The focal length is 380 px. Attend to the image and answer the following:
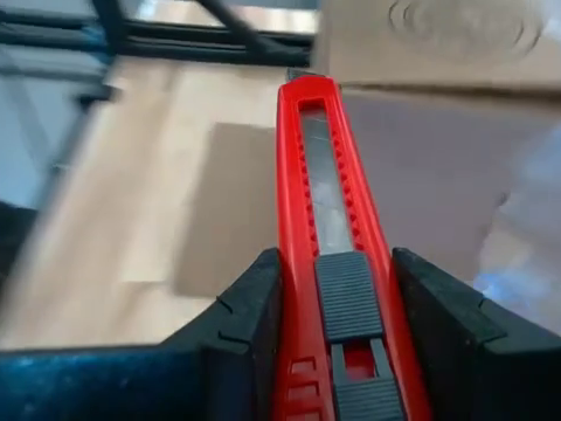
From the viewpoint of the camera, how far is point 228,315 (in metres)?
0.07

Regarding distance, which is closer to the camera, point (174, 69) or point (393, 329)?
point (393, 329)

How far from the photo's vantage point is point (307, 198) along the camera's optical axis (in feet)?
0.36

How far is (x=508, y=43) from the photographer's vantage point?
0.570 ft

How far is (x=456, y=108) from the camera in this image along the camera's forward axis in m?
0.17

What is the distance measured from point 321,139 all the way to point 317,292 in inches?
2.37

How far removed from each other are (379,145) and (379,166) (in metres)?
0.01

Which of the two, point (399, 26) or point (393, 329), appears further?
point (399, 26)

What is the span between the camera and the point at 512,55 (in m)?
0.17

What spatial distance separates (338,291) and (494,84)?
0.440 feet

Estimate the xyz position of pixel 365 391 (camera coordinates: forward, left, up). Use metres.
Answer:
(0.068, -0.015, -0.033)

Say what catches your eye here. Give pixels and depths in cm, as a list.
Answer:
- red utility knife [323,244]: 9.8 cm

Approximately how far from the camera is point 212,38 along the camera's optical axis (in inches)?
23.72

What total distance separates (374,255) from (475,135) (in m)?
0.12

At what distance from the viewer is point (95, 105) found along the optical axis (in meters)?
0.53

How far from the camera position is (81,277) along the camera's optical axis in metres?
0.39

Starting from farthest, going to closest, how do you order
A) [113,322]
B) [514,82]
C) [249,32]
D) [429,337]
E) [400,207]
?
[249,32] > [113,322] > [400,207] > [514,82] > [429,337]

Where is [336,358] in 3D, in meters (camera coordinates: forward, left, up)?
(0.073, -0.011, -0.029)
